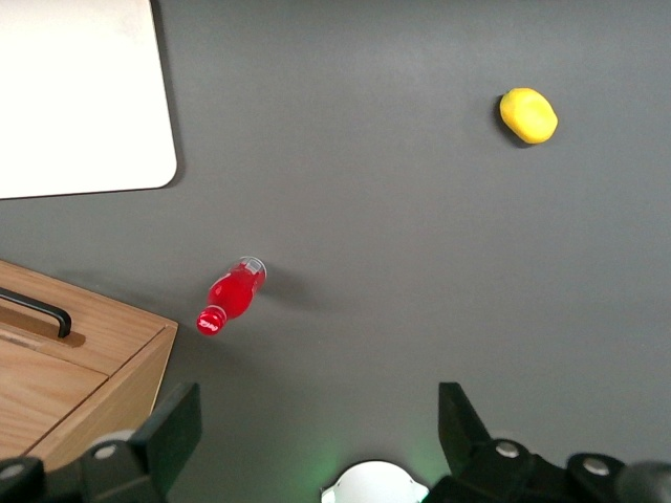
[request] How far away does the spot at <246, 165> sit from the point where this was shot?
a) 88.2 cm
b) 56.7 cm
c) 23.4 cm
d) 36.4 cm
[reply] b)
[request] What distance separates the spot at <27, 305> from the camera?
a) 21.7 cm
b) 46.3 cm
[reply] b)
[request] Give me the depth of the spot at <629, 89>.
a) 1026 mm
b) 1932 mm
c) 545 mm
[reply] c)
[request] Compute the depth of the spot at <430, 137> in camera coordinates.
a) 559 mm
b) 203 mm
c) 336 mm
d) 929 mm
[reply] a)
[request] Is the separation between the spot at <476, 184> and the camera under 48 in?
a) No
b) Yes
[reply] b)
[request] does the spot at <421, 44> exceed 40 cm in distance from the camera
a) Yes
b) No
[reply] a)
